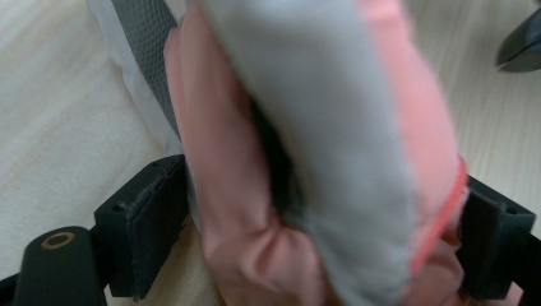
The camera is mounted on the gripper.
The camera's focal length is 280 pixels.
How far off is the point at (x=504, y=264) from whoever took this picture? 6.9 cm
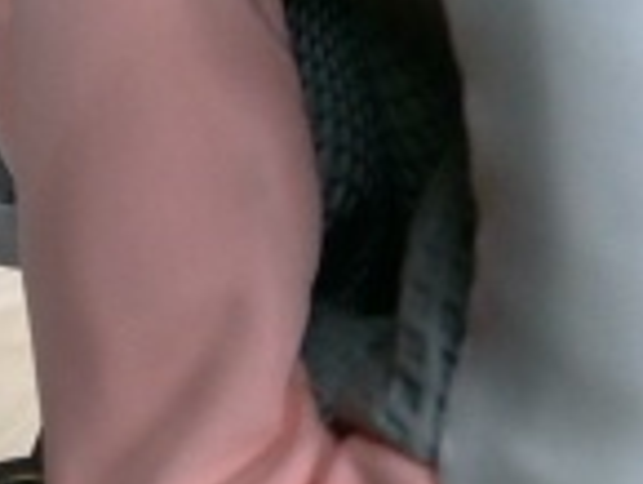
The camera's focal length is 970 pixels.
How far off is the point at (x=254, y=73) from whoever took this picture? 6.2 cm
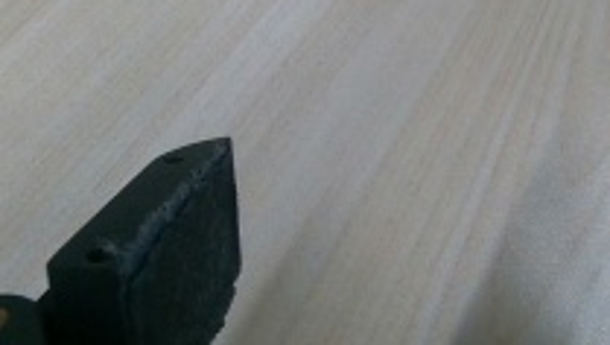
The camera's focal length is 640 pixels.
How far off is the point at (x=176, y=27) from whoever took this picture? 14.7 cm
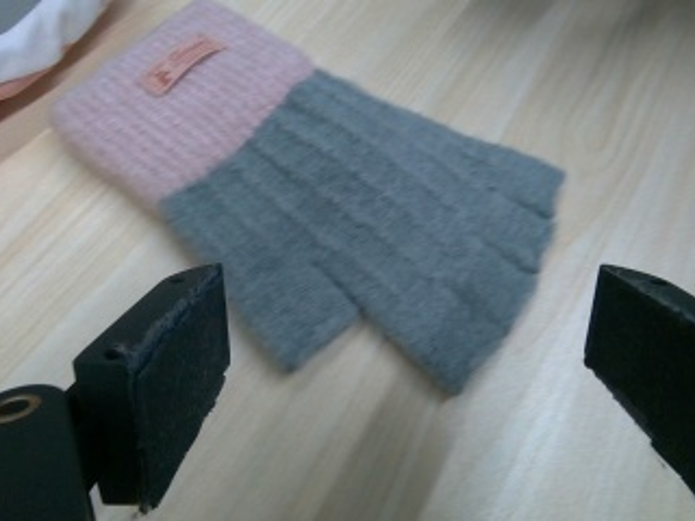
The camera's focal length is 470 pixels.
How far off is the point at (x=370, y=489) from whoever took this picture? 12.6 cm
